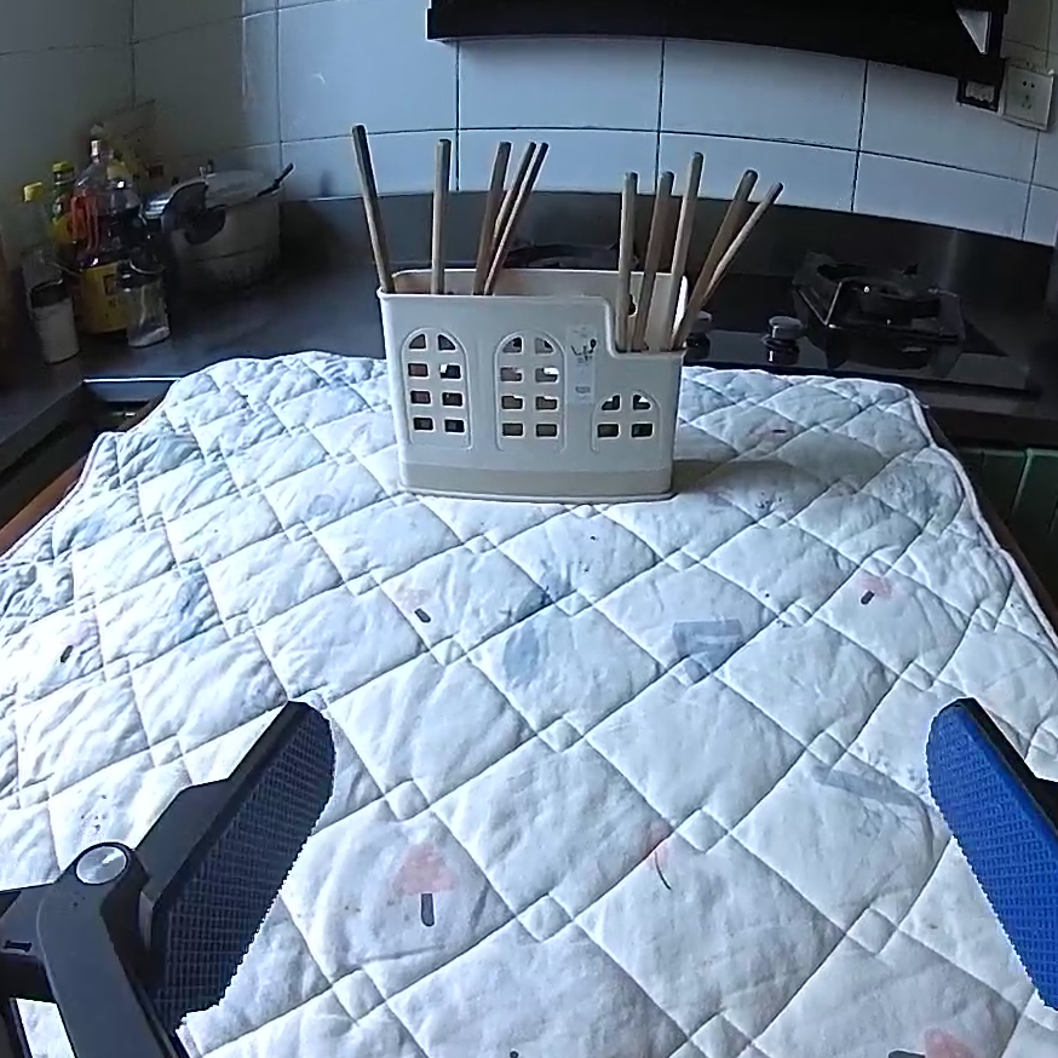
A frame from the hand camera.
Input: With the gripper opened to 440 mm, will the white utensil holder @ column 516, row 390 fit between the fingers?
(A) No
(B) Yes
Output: B
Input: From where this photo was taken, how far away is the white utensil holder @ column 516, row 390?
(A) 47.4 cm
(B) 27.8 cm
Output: A
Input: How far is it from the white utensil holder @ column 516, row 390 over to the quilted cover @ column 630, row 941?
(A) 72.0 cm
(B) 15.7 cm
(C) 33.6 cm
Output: C
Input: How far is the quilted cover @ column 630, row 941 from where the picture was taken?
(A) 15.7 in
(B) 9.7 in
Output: B
